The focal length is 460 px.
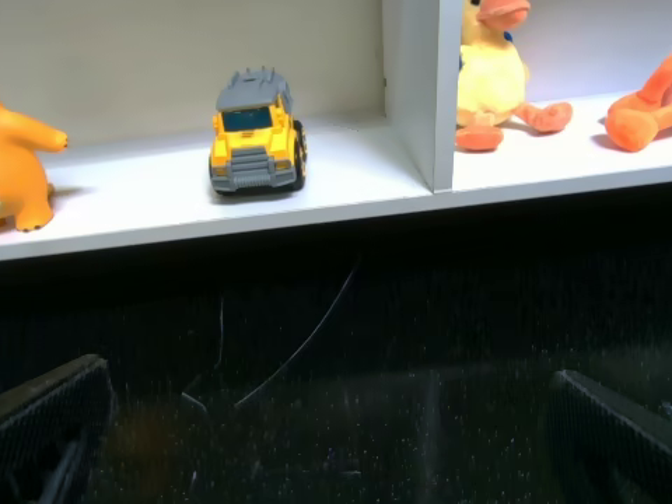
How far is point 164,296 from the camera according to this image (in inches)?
15.10

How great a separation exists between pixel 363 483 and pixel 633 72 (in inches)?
17.09

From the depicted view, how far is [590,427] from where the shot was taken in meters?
0.084

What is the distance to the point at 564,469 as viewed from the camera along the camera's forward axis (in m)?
0.092

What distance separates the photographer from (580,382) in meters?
0.091

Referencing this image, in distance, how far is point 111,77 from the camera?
417 mm

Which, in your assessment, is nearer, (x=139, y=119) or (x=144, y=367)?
(x=144, y=367)

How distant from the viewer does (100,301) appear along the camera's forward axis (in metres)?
0.384

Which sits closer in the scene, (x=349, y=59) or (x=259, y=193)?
(x=259, y=193)

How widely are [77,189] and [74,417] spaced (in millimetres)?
325

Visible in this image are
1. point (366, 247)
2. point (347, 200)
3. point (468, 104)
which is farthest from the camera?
point (366, 247)

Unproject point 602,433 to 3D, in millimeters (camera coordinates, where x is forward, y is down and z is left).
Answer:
(81, 31, -46)

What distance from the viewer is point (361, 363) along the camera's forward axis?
12.05 inches

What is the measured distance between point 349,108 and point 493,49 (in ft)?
0.517

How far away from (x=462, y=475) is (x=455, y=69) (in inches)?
8.71

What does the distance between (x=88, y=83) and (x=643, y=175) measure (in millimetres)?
460

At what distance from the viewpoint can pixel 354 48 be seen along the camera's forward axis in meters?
0.425

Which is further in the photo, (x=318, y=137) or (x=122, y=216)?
(x=318, y=137)

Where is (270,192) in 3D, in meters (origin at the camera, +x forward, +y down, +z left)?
(0.316, -0.042, 0.046)

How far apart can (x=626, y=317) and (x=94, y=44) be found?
48.6 centimetres

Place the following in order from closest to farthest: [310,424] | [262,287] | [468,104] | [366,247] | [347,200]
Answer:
[310,424], [347,200], [468,104], [262,287], [366,247]

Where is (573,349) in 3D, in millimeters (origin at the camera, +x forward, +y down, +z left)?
(303, 63, -152)

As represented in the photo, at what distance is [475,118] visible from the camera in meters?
0.343
